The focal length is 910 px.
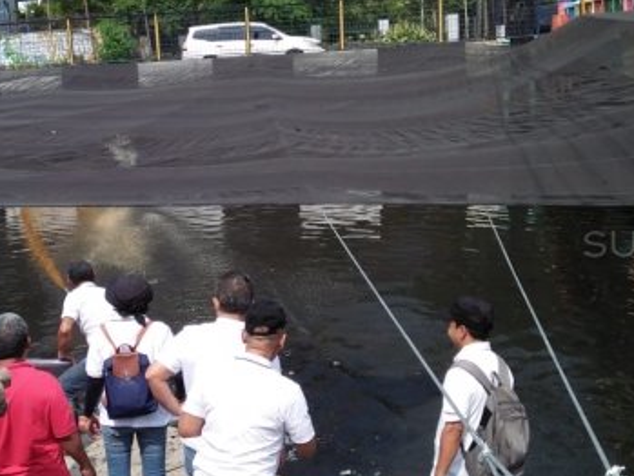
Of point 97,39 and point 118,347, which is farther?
point 97,39

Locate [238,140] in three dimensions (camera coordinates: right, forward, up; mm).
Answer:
(-490, 5694, 608)

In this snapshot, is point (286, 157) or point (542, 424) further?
point (542, 424)

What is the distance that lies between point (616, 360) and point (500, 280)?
95.8 inches

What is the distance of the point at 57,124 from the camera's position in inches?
247

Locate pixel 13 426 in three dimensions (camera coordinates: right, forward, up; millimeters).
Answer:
(-1338, 3932, -830)

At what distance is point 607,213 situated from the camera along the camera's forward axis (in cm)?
1382

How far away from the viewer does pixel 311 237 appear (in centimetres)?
1282

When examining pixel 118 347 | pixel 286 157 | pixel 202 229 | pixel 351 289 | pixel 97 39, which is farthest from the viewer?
pixel 97 39

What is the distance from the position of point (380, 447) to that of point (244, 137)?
247cm

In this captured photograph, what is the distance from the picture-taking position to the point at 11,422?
393 cm

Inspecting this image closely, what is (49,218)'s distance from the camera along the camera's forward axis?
14691 millimetres

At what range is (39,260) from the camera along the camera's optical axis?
38.7 ft

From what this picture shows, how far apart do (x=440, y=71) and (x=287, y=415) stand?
4.14 meters

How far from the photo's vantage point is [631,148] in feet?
15.3

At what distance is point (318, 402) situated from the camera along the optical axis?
7.40 m

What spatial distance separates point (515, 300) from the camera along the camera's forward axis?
9.73m

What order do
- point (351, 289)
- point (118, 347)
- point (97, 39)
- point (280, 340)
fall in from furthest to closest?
point (97, 39), point (351, 289), point (118, 347), point (280, 340)

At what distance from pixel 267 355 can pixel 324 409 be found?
12.3 ft

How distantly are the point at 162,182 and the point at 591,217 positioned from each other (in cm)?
961

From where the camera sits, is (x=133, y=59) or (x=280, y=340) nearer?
(x=280, y=340)

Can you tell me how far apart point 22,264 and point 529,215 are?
7.33 m

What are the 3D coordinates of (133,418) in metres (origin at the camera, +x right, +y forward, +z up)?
(-0.91, 4.46, -0.90)
